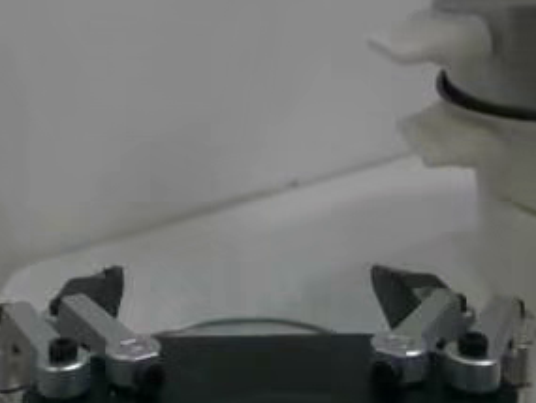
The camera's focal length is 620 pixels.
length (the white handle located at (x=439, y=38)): 5.7cm
